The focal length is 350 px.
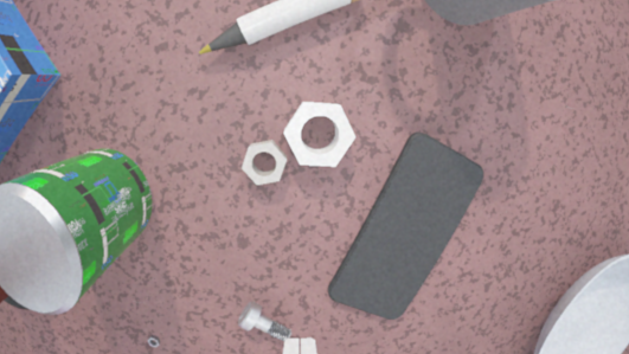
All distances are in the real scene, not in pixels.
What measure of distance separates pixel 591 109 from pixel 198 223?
34.8cm

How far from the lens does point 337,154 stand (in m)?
0.222

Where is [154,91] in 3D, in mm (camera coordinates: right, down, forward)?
(-110, -59, 223)

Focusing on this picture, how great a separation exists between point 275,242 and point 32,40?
0.247 meters

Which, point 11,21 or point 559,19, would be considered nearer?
point 11,21

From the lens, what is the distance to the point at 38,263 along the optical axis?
0.132 m

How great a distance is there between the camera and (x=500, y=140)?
24.8 cm

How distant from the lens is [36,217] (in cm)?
12.7

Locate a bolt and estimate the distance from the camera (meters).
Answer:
[262, 322], 0.252 meters

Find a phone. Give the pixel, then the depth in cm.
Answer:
(406,227), 25.0 cm

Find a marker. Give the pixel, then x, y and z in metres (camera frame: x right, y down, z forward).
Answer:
(290, 12), at (-0.014, -0.101, 0.201)

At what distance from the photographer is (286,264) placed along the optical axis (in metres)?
0.259

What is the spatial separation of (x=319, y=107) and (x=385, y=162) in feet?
0.216

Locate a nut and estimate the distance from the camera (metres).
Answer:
[258, 173], 0.232 metres

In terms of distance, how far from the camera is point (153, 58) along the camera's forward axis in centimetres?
21.8

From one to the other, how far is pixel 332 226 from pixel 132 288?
6.81 inches

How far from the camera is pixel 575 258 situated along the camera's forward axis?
0.928 feet

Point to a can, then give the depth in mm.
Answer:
(63, 226), 132 mm

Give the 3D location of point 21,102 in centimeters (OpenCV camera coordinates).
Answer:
(-21.0, -5.5, 19.0)

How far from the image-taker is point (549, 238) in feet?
0.898
